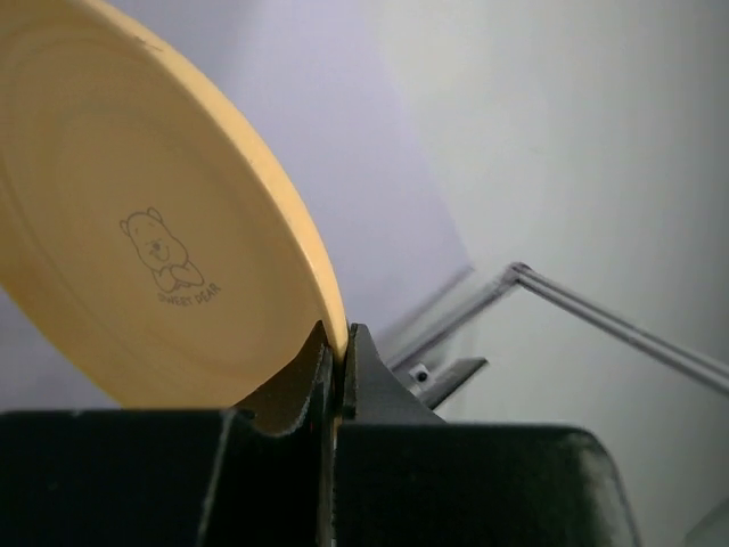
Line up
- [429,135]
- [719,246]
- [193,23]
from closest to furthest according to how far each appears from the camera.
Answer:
[193,23], [429,135], [719,246]

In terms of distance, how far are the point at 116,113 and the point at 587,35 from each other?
1073mm

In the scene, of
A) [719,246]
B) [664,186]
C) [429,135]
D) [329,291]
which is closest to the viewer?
[329,291]

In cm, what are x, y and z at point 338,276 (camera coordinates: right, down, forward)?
(-4.6, 0.0, 86.5)

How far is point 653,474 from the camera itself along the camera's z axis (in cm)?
160.4

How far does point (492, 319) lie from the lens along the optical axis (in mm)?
1074

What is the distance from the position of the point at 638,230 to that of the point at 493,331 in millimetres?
498

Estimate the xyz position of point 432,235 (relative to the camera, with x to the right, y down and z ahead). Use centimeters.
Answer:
(14.7, -8.7, 94.5)

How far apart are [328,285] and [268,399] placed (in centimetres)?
4.1

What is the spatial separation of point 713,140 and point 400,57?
0.929 meters

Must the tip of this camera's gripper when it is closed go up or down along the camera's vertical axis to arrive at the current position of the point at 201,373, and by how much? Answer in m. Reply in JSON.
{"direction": "down", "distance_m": 0.027}

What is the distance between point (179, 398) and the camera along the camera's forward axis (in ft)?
0.701

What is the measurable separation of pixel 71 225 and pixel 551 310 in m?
1.136

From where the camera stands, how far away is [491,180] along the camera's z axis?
970mm

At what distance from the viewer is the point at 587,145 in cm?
103.3

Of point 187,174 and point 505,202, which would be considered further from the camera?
point 505,202

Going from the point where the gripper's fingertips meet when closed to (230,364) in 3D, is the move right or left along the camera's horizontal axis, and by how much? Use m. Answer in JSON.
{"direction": "left", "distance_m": 0.052}

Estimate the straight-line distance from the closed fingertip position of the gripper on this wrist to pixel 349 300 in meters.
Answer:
0.749

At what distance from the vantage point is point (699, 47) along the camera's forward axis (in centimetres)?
104.4

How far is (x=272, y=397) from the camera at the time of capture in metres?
0.084

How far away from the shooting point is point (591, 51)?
3.133 ft

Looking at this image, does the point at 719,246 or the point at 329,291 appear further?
the point at 719,246

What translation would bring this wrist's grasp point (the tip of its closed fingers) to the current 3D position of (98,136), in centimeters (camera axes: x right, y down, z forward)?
(-8.4, -6.6, 0.2)

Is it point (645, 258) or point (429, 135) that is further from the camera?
point (645, 258)

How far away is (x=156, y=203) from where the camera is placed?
0.158 meters

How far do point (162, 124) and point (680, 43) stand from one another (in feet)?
4.243

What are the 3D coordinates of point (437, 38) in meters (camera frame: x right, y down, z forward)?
(0.140, -0.443, 0.823)
